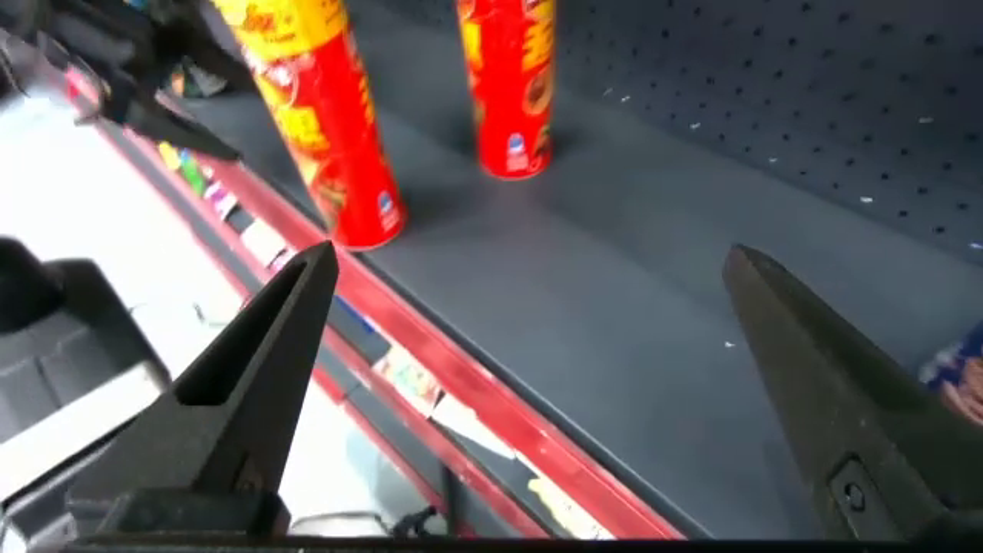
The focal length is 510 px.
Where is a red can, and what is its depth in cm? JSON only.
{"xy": [507, 25], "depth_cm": 32.5}
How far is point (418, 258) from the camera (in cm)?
39.7
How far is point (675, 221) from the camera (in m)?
0.40
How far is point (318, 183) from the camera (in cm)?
33.5
